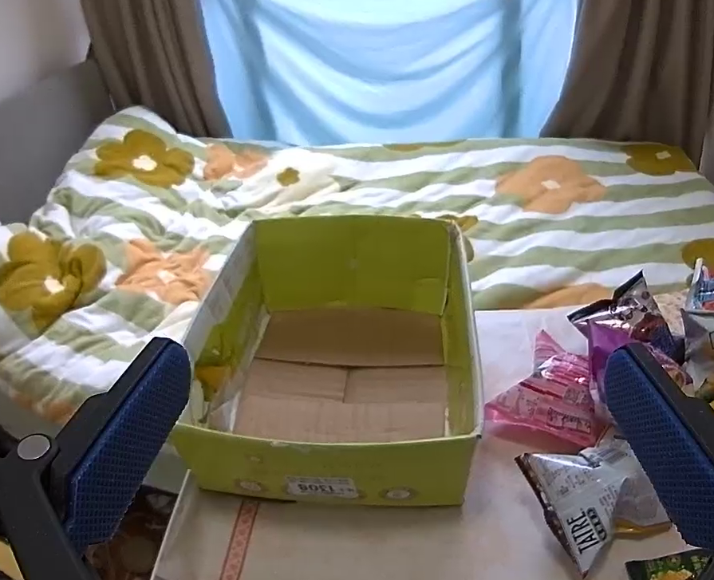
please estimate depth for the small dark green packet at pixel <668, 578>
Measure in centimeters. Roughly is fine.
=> 29 centimeters or so.
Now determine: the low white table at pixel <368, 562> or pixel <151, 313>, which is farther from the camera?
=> Pixel <151, 313> is more distant.
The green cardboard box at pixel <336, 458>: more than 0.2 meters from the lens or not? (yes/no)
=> yes
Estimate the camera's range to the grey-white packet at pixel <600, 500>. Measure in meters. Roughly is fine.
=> It's 0.31 meters away.
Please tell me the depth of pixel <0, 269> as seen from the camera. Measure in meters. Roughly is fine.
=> About 0.85 meters from the camera.
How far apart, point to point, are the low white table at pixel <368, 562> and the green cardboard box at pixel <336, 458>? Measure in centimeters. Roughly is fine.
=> approx 12 centimeters
